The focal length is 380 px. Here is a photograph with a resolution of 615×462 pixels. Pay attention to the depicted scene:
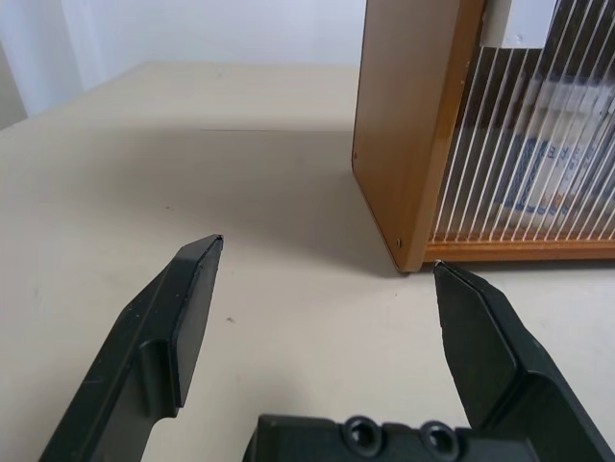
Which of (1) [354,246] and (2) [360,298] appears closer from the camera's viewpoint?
(2) [360,298]

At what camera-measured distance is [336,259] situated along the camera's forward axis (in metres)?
0.22

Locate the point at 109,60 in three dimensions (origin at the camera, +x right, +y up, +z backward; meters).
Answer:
(-0.391, 0.340, -0.734)

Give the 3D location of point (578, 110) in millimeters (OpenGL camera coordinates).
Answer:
(129, 59, -178)

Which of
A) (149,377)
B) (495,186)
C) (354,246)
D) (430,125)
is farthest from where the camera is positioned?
(354,246)

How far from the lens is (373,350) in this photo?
164mm

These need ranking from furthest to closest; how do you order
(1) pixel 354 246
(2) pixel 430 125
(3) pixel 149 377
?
(1) pixel 354 246 → (2) pixel 430 125 → (3) pixel 149 377

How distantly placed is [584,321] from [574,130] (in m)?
0.10

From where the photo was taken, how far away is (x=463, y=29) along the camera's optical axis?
0.14m

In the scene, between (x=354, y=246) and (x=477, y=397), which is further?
(x=354, y=246)

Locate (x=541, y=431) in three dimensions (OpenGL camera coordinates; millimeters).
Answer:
(42, -36, -67)

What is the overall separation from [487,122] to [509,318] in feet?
0.43

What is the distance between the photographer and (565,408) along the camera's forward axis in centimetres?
6.3

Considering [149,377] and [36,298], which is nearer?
[149,377]

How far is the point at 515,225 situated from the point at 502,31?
0.363ft

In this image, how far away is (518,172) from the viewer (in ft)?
0.65

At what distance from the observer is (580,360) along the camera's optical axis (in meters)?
0.16

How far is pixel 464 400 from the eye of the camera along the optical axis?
0.281 ft

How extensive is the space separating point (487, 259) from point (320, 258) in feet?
0.32

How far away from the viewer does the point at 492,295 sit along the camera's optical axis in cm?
8.3

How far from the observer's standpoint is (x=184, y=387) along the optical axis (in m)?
0.07

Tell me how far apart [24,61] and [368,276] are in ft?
2.83

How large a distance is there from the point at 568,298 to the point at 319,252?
0.14 meters
